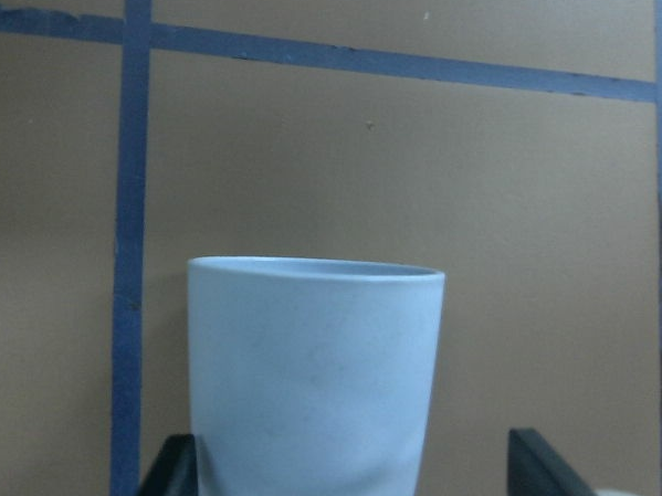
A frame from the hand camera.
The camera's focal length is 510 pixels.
Wrist image vertical direction from the gripper axis for the cup located at column 314, row 350 ... Up
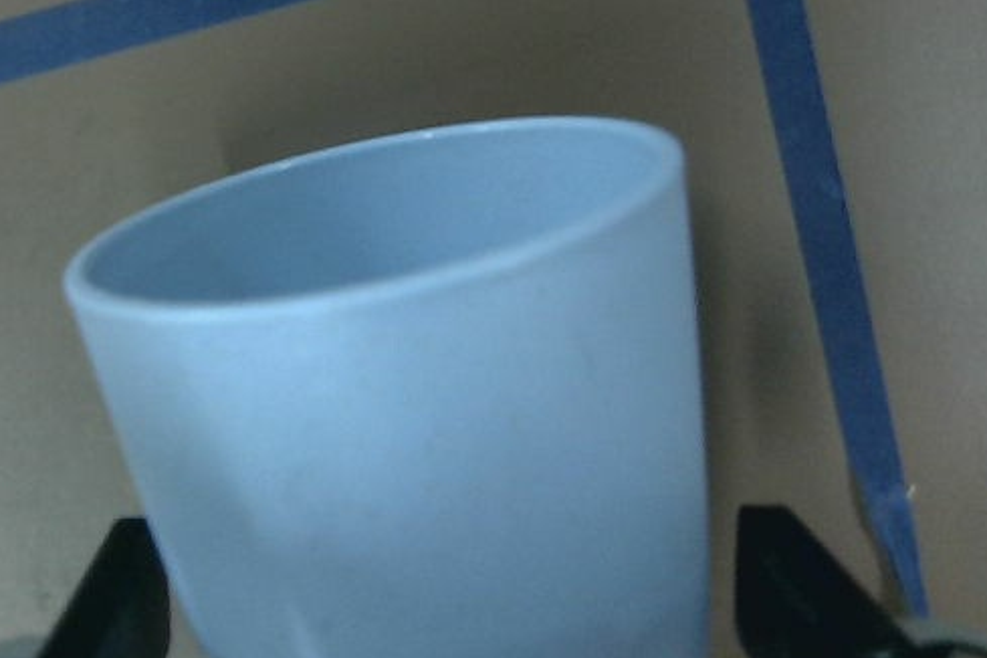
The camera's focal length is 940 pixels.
Wrist image vertical direction from the gripper axis for the cup located at column 396, row 364 ... Up
